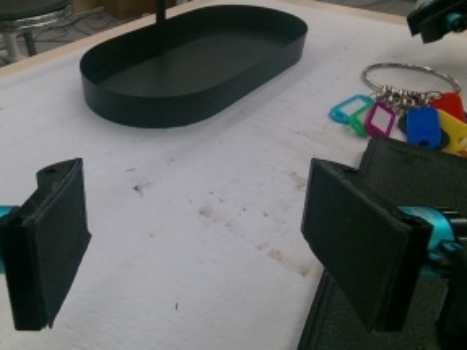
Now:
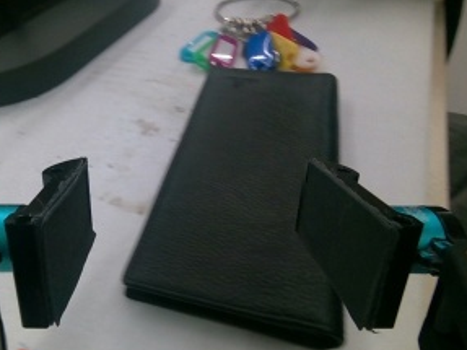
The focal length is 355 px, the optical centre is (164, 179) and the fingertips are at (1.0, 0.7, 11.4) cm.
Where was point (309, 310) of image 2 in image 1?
out of view
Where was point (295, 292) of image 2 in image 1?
out of view
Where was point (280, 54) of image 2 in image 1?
[448, 135]
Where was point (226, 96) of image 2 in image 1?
[398, 170]
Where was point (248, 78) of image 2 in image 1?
[419, 156]
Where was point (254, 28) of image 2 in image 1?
[414, 101]
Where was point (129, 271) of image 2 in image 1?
[312, 341]
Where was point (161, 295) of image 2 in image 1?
out of view
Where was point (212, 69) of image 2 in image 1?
[368, 135]
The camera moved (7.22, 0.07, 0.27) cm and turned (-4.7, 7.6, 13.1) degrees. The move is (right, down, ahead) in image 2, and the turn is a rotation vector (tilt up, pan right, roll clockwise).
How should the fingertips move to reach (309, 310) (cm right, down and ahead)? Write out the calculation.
Match in image 1: out of view, so can't triangulate
Depth by eye ~ 14.1 cm
Right of the camera = (x - centre x) * depth / focal length = (309 - 164) * 14.1 / 355 = 5.8 cm
Down from the camera = (y - centre y) * depth / focal length = (310 - 179) * 14.1 / 355 = 5.2 cm
Offset = (right, down, depth) - fingertips = (5.8, 5.2, 14.1) - (1.0, 0.7, 11.4) = (4.8, 4.5, 2.7) cm
If I closed now, would that point be between the fingertips? no
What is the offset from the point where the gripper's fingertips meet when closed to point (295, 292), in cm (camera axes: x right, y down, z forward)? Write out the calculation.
Match in image 1: out of view, so can't triangulate
Depth by eye ~ 14.7 cm
Right of the camera = (x - centre x) * depth / focal length = (295 - 164) * 14.7 / 355 = 5.4 cm
Down from the camera = (y - centre y) * depth / focal length = (292 - 179) * 14.7 / 355 = 4.7 cm
Offset = (right, down, depth) - fingertips = (5.4, 4.7, 14.7) - (1.0, 0.7, 11.4) = (4.4, 4.0, 3.3) cm
If I closed now, would that point be between the fingertips? no
